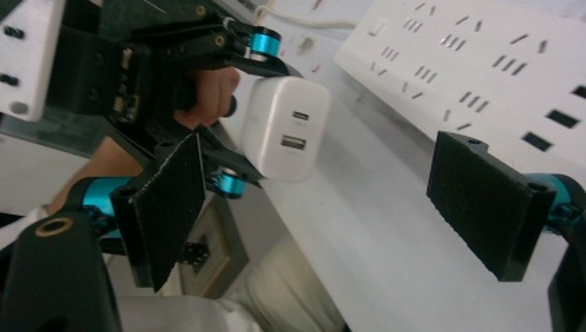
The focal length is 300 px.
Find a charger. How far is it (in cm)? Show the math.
Location: (286, 127)
Edges: (269, 179), (296, 77)
Span in pixels = √((296 - 269)² + (179 - 77)²) = 106 px
Real span ≈ 4.7 cm
Depth = focal length × real span / span in pixels = 300 × 4.7 / 106 = 13.3 cm
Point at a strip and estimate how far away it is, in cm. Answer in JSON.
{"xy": [484, 62], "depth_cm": 17.3}
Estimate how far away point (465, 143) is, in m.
0.093
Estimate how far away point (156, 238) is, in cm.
7.9
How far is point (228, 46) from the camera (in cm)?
16.1
